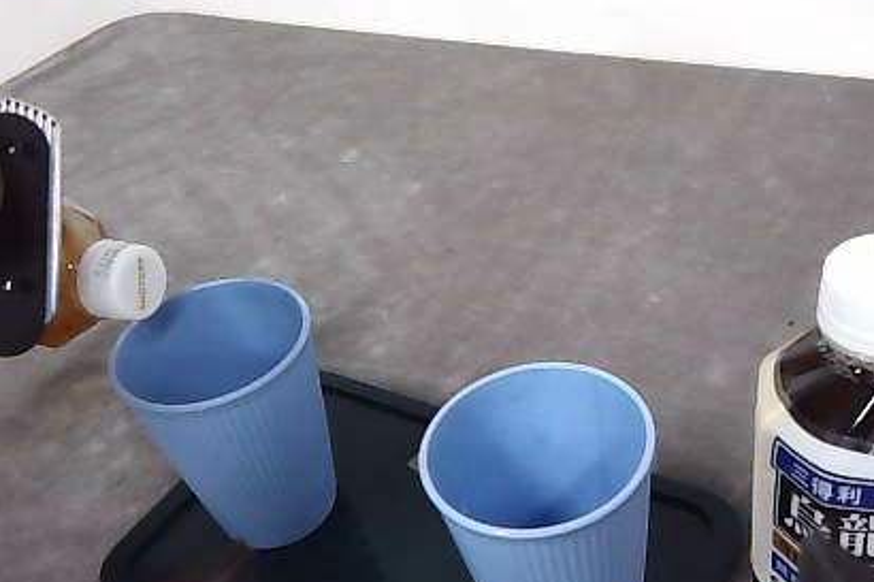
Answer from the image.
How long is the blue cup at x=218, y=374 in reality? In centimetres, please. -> Roughly 12 cm at its longest.
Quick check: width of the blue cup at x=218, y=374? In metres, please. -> I'd put it at 0.07 m.
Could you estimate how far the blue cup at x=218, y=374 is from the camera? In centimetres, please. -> 44 cm or so.
